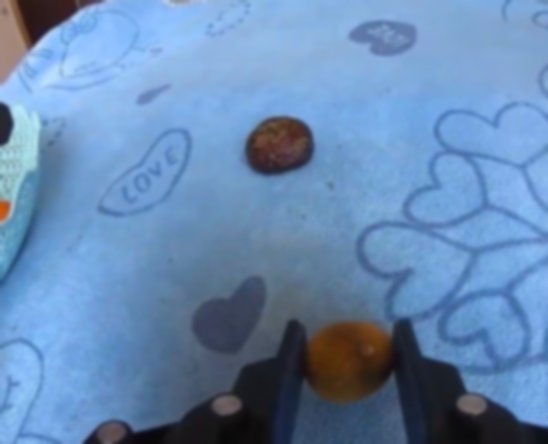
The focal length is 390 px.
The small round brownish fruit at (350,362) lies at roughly 9.9 cm from the camera.
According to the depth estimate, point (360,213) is 18.2 cm from the camera.
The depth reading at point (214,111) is 28.1 cm.
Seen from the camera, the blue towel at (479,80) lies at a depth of 23.4 cm.
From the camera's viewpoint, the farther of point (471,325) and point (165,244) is point (165,244).
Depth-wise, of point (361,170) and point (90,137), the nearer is point (361,170).
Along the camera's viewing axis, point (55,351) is 17.2 cm out.
